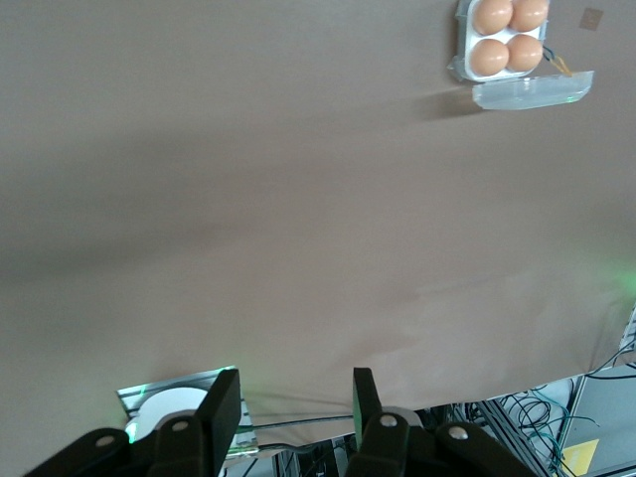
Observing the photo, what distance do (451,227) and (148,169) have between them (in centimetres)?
45.5

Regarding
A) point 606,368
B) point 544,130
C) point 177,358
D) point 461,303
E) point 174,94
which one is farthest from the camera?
point 606,368

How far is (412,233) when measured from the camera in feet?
2.001

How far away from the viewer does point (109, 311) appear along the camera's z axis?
0.563 metres

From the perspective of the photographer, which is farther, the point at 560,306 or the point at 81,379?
the point at 560,306

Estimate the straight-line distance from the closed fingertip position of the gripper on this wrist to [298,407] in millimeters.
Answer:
635

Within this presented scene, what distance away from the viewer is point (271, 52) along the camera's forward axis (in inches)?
17.73

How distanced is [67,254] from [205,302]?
196 millimetres

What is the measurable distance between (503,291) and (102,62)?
0.711 meters

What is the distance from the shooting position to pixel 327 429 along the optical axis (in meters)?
0.792

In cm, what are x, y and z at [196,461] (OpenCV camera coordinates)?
(-3.0, 5.3, 9.2)

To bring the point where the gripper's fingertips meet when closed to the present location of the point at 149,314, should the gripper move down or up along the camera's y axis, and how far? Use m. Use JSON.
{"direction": "down", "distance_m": 0.046}

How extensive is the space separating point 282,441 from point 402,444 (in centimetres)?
76.9

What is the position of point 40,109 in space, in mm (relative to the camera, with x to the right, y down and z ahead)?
(-315, -149, 429)

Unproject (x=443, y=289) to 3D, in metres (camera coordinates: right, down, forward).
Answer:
(0.216, 0.083, 0.679)

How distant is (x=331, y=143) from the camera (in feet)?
1.694

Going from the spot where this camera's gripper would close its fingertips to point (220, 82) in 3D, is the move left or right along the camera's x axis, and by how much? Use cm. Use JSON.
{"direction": "left", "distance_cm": 10.9}

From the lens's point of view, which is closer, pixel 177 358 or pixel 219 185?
pixel 219 185

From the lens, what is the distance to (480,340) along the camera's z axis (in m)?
0.762

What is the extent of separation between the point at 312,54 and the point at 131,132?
23.6 cm

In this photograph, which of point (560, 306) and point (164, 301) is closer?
point (164, 301)

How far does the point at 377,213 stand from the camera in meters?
0.580

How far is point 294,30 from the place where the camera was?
1.459ft

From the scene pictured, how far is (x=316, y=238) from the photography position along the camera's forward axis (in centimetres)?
57.8

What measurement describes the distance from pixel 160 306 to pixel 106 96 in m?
0.298

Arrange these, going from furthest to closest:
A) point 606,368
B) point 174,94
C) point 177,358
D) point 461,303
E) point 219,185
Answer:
1. point 606,368
2. point 461,303
3. point 177,358
4. point 219,185
5. point 174,94

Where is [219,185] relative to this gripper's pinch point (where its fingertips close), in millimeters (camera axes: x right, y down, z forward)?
(-125, -139, 346)
